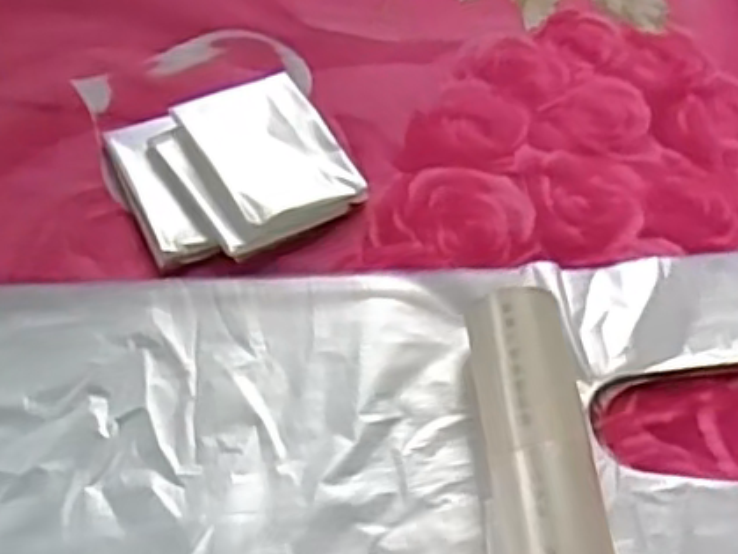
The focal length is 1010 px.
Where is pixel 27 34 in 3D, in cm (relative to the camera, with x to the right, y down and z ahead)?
(-17.8, -12.6, 52.3)

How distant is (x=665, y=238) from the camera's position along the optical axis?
0.474 meters

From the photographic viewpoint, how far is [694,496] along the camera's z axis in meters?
0.400

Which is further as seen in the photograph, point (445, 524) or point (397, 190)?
point (397, 190)

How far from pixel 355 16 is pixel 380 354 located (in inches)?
8.22

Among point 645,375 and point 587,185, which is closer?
point 645,375

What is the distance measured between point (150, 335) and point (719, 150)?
29.2 cm

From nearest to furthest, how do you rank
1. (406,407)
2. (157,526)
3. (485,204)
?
(157,526) < (406,407) < (485,204)

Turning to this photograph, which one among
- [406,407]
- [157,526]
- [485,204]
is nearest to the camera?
[157,526]

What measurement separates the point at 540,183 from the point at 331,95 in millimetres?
113

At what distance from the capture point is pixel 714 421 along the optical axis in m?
0.424

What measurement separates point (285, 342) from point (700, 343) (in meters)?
0.179

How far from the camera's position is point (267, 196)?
452mm

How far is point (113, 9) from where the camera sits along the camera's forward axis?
1.762ft

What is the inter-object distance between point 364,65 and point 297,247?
12.2 cm

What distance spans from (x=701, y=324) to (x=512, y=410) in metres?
0.112

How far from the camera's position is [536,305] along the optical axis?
16.08 inches

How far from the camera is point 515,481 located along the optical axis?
375mm

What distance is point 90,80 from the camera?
1.663 feet

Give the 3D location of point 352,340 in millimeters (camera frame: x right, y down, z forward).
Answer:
(-8, 27, 432)

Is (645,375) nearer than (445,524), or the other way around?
(445,524)

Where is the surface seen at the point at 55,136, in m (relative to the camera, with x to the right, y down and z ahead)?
(-0.153, -0.068, 0.486)

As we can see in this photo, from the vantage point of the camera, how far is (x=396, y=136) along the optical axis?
50.0 cm
